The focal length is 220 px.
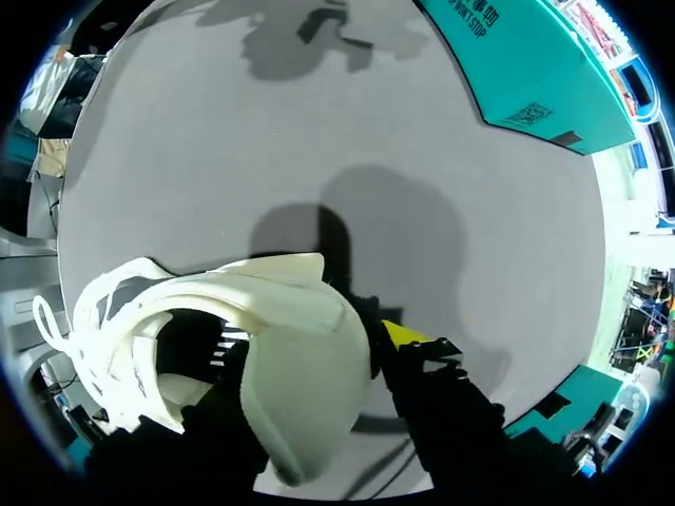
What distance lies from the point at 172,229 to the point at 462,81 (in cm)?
31.3

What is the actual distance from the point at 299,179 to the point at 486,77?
205 mm

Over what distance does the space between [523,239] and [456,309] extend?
0.104 m

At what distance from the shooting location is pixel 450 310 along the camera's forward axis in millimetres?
162

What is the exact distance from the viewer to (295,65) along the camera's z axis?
15.4 centimetres

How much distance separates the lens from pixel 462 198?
0.535 feet

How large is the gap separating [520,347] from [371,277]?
200 millimetres

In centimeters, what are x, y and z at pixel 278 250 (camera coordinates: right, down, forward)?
(-4.4, 0.5, 15.3)

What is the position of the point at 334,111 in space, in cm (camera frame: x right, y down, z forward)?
(-0.6, -10.5, 15.6)

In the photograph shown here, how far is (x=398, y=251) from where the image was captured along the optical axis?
0.520ft

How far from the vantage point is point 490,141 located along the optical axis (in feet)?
0.547

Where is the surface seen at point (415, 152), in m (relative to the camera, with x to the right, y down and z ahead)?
(0.057, -0.072, 0.160)

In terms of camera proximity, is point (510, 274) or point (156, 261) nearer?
point (156, 261)

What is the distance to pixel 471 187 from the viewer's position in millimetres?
164

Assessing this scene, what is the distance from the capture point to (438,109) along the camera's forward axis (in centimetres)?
16.3

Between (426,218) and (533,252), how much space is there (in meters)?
0.138

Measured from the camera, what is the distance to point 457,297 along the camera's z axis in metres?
0.162

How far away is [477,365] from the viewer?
0.538 ft

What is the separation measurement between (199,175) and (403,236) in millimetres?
167
